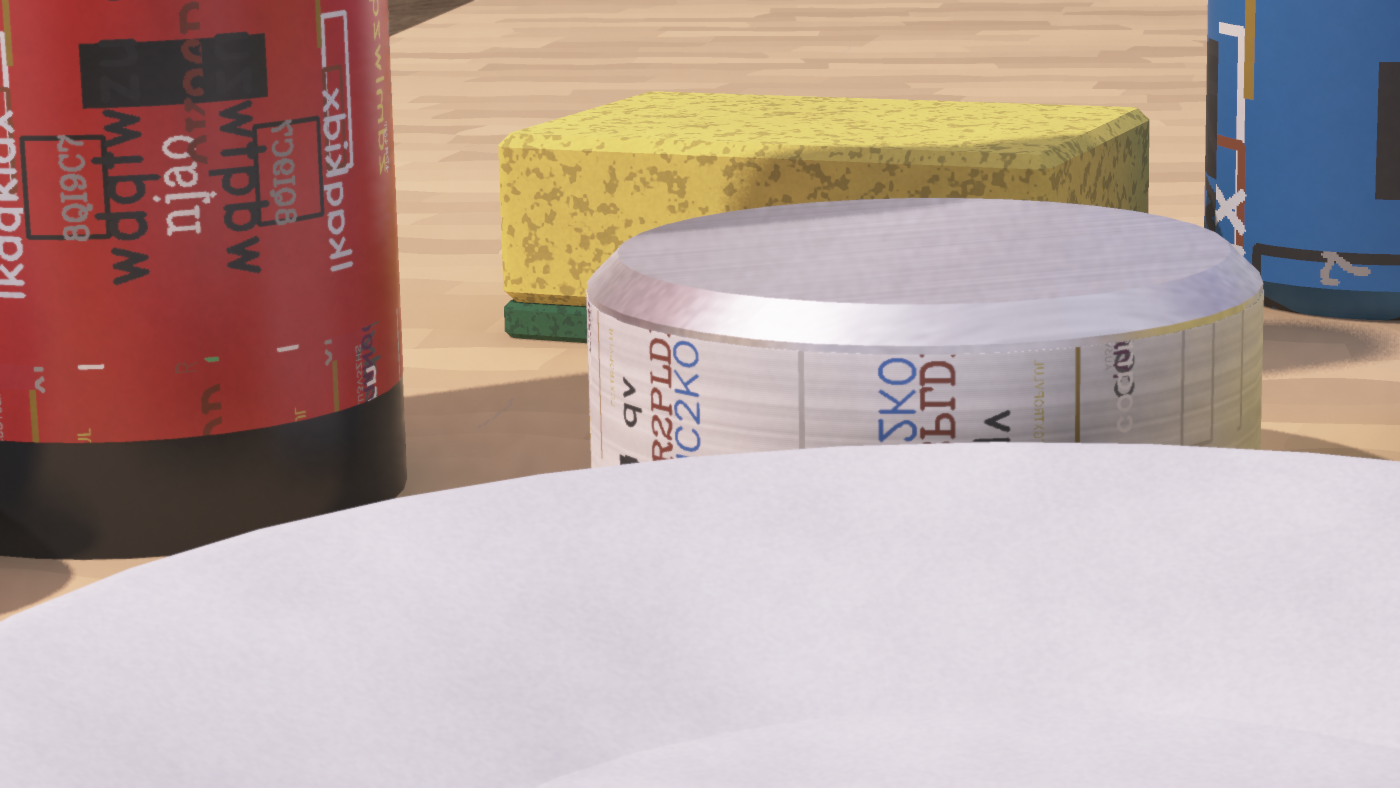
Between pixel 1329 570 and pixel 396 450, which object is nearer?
pixel 1329 570

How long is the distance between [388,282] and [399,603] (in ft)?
0.337

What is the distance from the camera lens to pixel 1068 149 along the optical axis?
47.9cm

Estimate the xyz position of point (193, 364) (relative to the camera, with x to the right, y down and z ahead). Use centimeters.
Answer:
(-6.2, -0.4, 37.7)

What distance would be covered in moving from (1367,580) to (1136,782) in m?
0.045

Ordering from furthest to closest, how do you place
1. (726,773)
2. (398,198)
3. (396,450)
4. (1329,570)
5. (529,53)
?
1. (529,53)
2. (398,198)
3. (396,450)
4. (1329,570)
5. (726,773)

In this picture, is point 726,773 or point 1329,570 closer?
point 726,773

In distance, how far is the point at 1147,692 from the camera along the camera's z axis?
305 millimetres

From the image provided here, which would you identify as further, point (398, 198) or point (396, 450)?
point (398, 198)

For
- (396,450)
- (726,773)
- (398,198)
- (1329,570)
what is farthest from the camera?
(398,198)

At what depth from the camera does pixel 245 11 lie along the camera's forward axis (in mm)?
372

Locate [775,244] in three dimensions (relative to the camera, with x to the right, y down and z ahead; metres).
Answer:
(0.010, -0.019, 0.389)

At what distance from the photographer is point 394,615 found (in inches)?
11.96

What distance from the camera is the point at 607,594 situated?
315 millimetres

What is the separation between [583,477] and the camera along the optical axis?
1.088 ft

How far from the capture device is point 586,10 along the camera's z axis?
3.481 ft

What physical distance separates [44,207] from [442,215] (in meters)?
0.266

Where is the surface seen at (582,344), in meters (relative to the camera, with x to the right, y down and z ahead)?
(-0.019, -0.008, 0.503)

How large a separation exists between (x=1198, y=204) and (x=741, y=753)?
1.176ft

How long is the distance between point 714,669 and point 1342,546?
0.068 metres

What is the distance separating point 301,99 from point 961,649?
0.119 meters

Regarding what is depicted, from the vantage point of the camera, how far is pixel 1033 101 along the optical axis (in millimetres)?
797

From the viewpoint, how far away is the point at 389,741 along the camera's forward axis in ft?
0.935
